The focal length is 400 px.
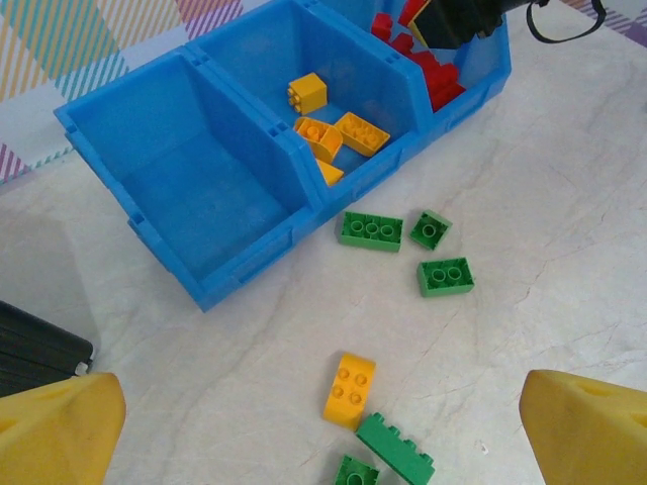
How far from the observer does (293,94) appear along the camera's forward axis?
0.517 meters

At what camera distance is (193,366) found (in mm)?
378

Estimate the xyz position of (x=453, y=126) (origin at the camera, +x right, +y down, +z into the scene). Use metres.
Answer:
(0.166, -0.144, 0.486)

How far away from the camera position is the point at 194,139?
1.668ft

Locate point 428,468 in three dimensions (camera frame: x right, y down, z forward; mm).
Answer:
(85, 174, 305)

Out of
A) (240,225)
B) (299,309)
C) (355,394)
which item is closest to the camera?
(355,394)

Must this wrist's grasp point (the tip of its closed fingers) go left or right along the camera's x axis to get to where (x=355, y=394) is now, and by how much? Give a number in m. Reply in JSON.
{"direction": "right", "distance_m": 0.032}

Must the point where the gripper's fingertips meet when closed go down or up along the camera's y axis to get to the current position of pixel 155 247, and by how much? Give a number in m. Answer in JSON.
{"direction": "up", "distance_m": 0.033}

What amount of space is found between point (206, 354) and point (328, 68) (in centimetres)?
36.8

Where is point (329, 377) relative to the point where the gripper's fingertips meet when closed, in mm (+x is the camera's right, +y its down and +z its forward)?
(10, 89, 277)

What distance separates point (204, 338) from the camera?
1.281 ft

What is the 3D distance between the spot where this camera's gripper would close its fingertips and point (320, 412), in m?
0.287

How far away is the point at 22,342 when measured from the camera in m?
0.284

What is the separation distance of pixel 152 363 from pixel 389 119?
36.7 centimetres

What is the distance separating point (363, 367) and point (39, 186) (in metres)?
0.449

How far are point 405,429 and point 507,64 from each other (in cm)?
43.4

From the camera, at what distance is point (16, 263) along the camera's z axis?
1.436 ft

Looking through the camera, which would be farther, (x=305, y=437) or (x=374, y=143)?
(x=374, y=143)

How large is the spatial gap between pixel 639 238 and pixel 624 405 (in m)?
0.467

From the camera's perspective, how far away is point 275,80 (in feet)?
1.740

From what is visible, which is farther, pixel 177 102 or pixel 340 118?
pixel 340 118

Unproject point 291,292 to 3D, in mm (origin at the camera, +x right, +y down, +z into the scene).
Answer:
(-27, 50, 412)

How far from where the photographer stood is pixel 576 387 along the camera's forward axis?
0.079 metres

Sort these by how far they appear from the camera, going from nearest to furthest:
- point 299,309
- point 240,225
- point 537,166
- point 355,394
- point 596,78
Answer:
point 355,394, point 299,309, point 240,225, point 537,166, point 596,78

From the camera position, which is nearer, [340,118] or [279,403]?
[279,403]

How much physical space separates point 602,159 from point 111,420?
0.578 m

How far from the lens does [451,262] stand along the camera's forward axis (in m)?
0.403
